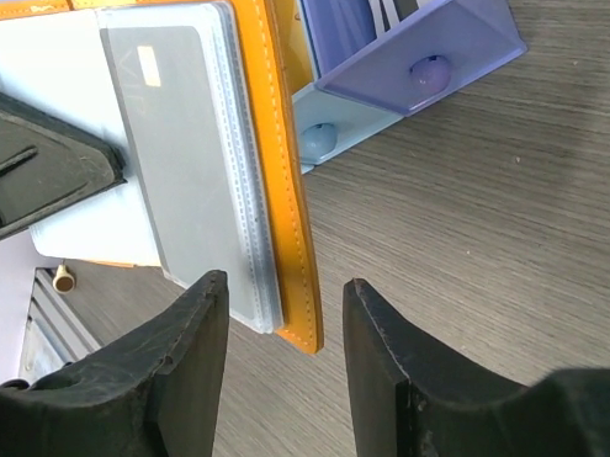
Please tell me whether the spot at pixel (x=86, y=182) or the spot at pixel (x=466, y=94) is farther from the camera.
1. the spot at pixel (x=86, y=182)
2. the spot at pixel (x=466, y=94)
Answer:
2.
Kindly provide the distance between the spot at pixel (x=117, y=72) and the spot at pixel (x=37, y=256).
1. 19.2 centimetres
2. 65.0 centimetres
3. 28.9 centimetres
4. 43.3 centimetres
Answer:
2.
Would you say the spot at pixel (x=451, y=265) or the spot at pixel (x=37, y=256) is farther from the camera?
1. the spot at pixel (x=451, y=265)
2. the spot at pixel (x=37, y=256)
Answer:
2.
What depth does the camera see the spot at pixel (x=381, y=79) at?
1. 25.9 centimetres
2. 15.4 centimetres
Answer:
1.
Say the depth of the spot at pixel (x=404, y=164).
1. 65.5 centimetres
2. 14.6 centimetres
3. 30.9 centimetres
4. 6.9 centimetres
Answer:
3.
